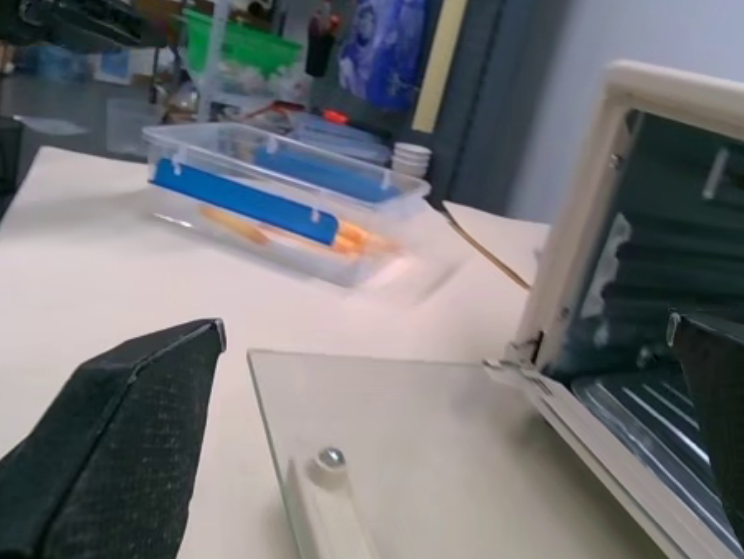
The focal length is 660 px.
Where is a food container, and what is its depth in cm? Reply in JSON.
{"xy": [326, 214], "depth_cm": 46.1}
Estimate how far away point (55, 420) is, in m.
0.065
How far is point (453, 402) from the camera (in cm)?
35.1
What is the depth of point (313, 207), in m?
0.461
